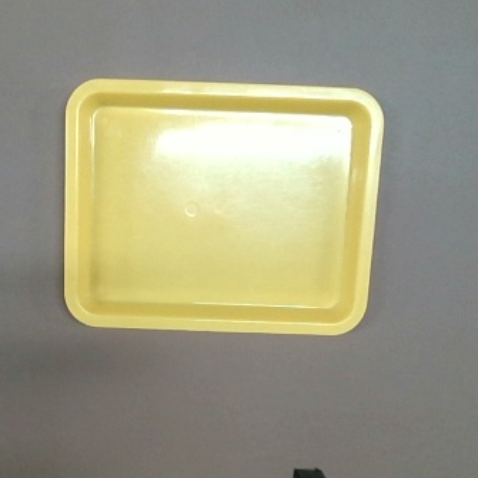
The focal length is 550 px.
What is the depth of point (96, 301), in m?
0.632
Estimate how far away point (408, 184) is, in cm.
60.8
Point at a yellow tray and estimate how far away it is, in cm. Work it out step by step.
Position in the image: (223, 199)
Endpoints: (65, 202), (373, 212)
Apparent size = √((373 - 65)² + (212 - 202)²) = 308 px
Physical size ≈ 33.1 cm
Distance = focal length · physical size / apparent size = 550 · 33.1 / 308 = 59.1 cm
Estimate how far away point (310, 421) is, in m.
0.654
